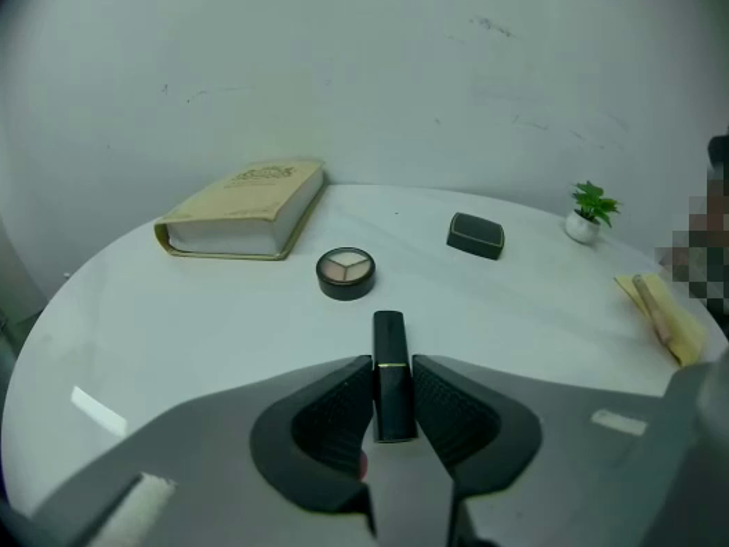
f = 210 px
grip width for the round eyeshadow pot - 47 millimeters
